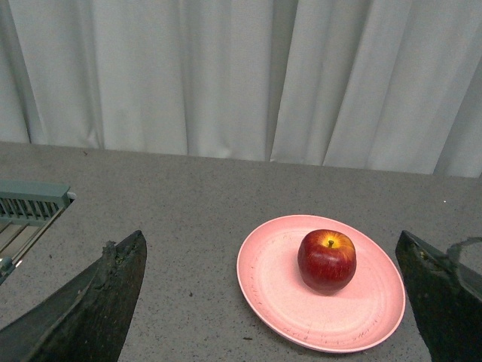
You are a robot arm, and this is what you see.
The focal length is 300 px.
Tell me where the apple is, measured from the fingertips: x, y, z in m, camera axes x right, y down, z forward. -> (0.099, 0.070, 0.276)
